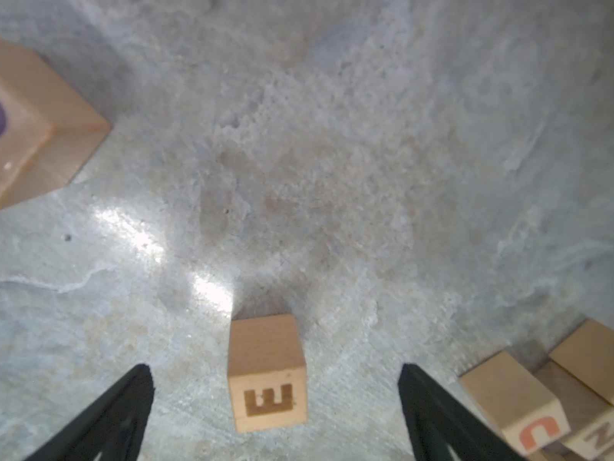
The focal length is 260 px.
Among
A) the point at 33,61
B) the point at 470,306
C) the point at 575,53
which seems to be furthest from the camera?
the point at 470,306

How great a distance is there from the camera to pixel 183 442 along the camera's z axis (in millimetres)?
138

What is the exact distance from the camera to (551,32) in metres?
0.104

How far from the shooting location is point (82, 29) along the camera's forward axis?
7.2cm

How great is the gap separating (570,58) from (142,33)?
0.506 feet

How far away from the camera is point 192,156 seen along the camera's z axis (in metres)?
0.090

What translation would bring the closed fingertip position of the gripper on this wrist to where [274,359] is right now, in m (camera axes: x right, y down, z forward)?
(-0.004, -0.004, 0.005)

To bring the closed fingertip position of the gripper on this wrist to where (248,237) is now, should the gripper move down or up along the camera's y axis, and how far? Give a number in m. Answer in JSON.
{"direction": "up", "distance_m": 0.048}

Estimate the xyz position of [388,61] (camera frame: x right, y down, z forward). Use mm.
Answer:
(28, -56, 95)

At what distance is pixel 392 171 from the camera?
0.358 ft

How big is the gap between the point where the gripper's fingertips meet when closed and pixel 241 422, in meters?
0.028

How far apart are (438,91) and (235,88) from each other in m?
0.075

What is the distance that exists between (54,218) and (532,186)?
0.649 ft

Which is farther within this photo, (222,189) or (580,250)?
(580,250)

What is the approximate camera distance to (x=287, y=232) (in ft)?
0.356

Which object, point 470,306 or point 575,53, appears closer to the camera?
point 575,53

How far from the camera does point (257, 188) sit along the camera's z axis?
9.9 cm

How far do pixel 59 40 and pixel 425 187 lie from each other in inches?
5.41

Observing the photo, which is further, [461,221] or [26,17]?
[461,221]

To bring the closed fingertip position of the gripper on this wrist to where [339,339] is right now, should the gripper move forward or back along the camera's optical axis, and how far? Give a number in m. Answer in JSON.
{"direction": "forward", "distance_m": 0.040}

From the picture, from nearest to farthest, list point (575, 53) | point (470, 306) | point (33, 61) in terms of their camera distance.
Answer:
point (33, 61)
point (575, 53)
point (470, 306)

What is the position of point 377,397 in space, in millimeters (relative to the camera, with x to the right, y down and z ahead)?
(40, 91, 156)

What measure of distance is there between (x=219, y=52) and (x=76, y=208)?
0.242 ft

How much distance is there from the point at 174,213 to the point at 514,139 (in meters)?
0.141

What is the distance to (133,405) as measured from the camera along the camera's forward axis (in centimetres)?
7.7

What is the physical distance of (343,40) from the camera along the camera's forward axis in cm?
8.9

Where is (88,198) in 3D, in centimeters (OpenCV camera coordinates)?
(-8.0, -1.1, 8.7)
